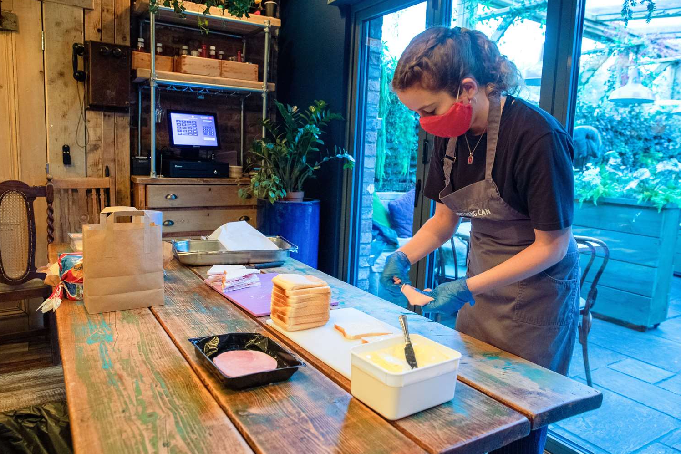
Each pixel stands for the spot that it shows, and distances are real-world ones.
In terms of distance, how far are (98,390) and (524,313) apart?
41.6 inches

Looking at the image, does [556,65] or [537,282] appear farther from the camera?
[556,65]

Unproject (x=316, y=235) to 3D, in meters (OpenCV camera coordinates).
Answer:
(-0.17, 0.06, 3.78)

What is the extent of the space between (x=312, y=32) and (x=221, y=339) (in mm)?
3340

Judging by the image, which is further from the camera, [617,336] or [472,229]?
[617,336]

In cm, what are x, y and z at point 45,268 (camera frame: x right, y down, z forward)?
(-105, 15, 188)

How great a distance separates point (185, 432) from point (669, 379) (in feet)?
7.02

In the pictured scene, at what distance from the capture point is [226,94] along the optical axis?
171 inches

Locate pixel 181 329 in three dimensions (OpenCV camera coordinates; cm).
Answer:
(-41, 26, 136)

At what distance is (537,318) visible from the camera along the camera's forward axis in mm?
1418

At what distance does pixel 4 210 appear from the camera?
9.34ft

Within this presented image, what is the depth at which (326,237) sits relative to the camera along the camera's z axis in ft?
13.1

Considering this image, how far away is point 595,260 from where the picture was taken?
229 cm

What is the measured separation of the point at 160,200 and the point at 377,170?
1.54 metres

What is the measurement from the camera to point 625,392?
232 cm

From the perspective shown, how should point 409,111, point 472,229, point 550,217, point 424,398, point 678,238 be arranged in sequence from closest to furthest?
point 424,398, point 550,217, point 472,229, point 678,238, point 409,111

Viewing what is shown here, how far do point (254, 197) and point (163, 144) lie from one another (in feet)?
2.79

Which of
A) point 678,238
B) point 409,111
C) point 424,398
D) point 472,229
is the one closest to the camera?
point 424,398

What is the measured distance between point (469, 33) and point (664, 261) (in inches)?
52.1

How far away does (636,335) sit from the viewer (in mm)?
2245

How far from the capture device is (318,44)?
3.98m

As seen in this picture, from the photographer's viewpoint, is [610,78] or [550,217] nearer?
[550,217]

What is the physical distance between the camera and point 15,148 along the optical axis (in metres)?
3.53
